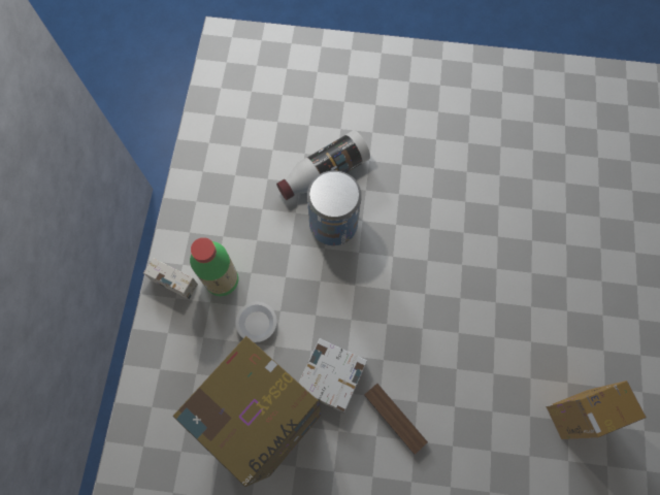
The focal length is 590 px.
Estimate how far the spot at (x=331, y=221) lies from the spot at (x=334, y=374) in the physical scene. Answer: about 0.208 meters
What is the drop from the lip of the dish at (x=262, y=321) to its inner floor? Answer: about 0.012 meters
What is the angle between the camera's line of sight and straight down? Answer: about 19°
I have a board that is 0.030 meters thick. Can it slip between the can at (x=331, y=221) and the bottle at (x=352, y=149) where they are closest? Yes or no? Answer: no
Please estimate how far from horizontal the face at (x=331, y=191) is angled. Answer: about 0°
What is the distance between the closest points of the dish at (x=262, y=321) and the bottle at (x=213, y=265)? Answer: about 0.032 meters
